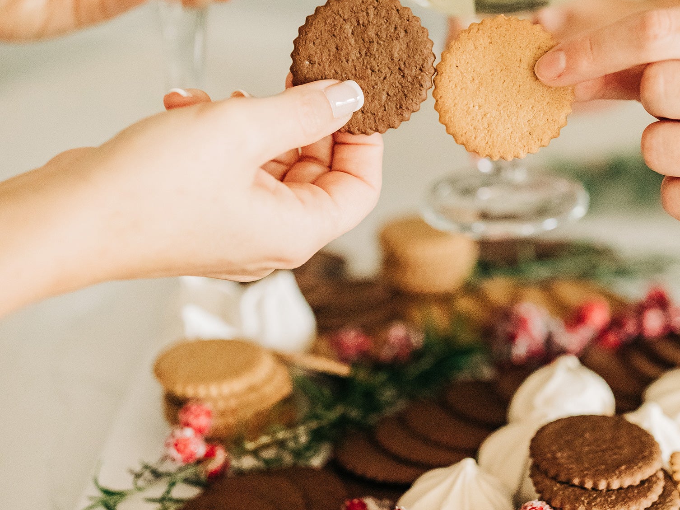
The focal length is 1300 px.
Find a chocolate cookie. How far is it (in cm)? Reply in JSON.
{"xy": [367, 56], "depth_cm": 48.4}
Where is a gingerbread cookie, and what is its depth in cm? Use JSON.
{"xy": [499, 90], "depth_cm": 50.8}
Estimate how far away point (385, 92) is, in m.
0.486
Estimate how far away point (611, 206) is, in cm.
79.3
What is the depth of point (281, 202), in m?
0.461
